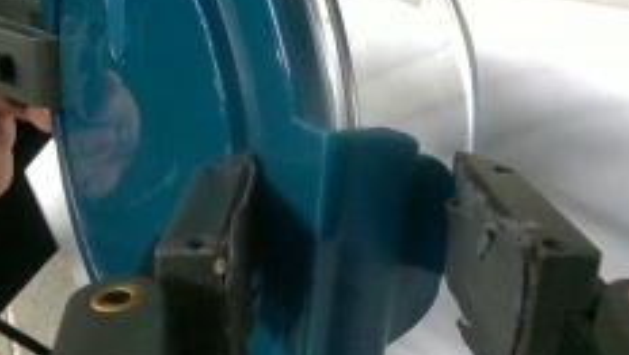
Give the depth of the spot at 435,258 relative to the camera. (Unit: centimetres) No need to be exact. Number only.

11

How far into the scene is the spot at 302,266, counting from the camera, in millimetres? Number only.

88

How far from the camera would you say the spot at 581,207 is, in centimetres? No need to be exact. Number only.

21

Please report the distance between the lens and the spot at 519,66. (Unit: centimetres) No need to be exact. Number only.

26

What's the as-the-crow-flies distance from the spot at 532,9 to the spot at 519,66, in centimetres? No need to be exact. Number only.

3

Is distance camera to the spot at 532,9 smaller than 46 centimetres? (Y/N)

Y

